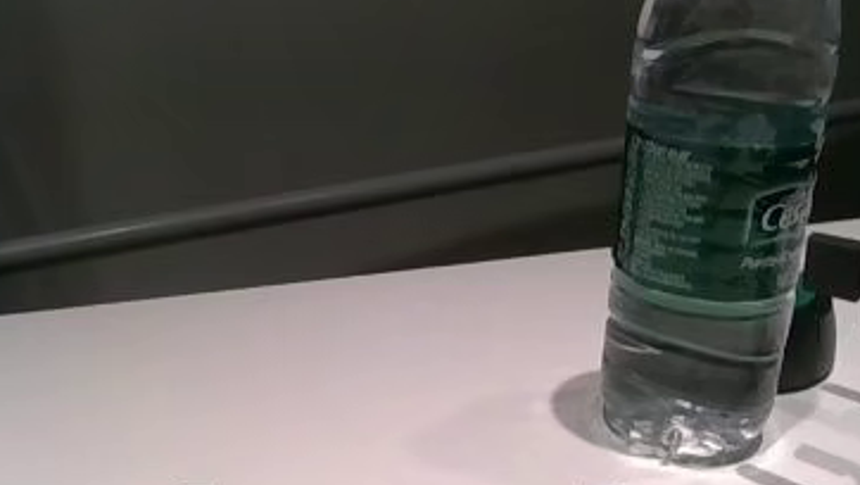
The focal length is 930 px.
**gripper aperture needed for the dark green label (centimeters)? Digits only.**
5.7

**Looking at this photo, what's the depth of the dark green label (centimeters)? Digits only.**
29.6

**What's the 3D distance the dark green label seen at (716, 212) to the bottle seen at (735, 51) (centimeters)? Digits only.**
5.1

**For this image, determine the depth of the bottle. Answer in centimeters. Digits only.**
27.8

